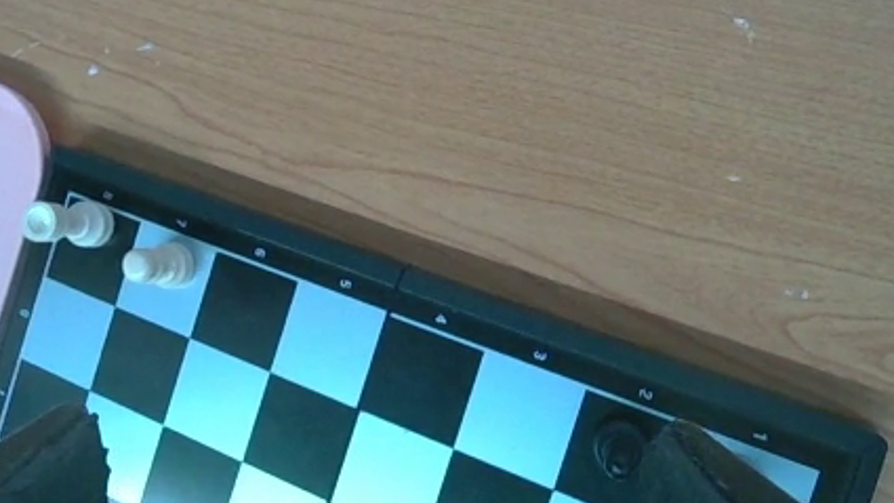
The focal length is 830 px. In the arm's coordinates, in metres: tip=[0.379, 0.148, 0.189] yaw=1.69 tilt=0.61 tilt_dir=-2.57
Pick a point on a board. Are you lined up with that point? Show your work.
Board: at (350, 438)
Spot straight below the gripper: (541, 328)
Offset right in the picture ≈ -0.060 m
Offset up in the picture ≈ -0.037 m
Picture right, in the arm's axes = (cos(yaw), sin(yaw)) = (cos(1.69), sin(1.69)) = (-0.119, 0.993)
Picture up, in the arm's axes = (-sin(yaw), cos(yaw)) = (-0.993, -0.119)
Move = offset right · picture right + offset up · picture up = -0.060 · (-0.119, 0.993) + (-0.037) · (-0.993, -0.119) = (0.044, -0.055) m
Goal = tip + move = (0.379, 0.148) + (0.044, -0.055) = (0.423, 0.093) m
Distance to move = √(0.044² + (-0.055)²) = 0.070 m
Lined up (within 0.02 m)? 0.070 ≥ 0.02, so no
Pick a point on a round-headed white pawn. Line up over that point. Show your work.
Round-headed white pawn: at (167, 266)
Spot straight below the gripper: (541, 328)
Offset right in the picture ≈ -0.121 m
Offset up in the picture ≈ 0.016 m
Picture right, in the arm's axes = (cos(yaw), sin(yaw)) = (cos(1.69), sin(1.69)) = (-0.119, 0.993)
Picture up, in the arm's axes = (-sin(yaw), cos(yaw)) = (-0.993, -0.119)
Move = offset right · picture right + offset up · picture up = -0.121 · (-0.119, 0.993) + 0.016 · (-0.993, -0.119) = (-0.001, -0.122) m
Goal = tip + move = (0.379, 0.148) + (-0.001, -0.122) = (0.378, 0.026) m
Distance to move = √((-0.001)² + (-0.122)²) = 0.122 m
Lined up before the move (within 0.02 m)? 0.122 ≥ 0.02, so no
